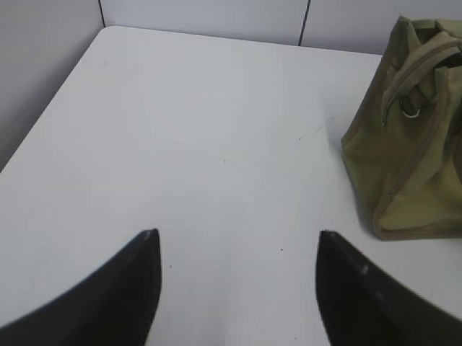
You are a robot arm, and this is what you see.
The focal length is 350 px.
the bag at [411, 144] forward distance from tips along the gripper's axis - 264mm
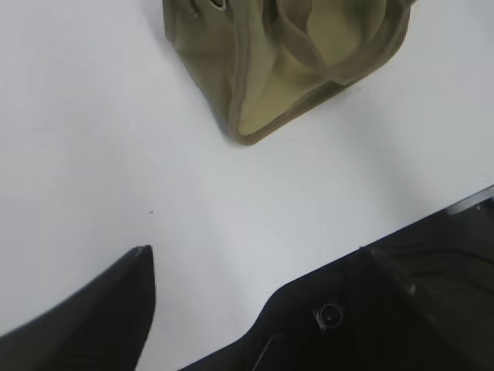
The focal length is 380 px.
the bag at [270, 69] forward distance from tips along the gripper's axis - 244mm
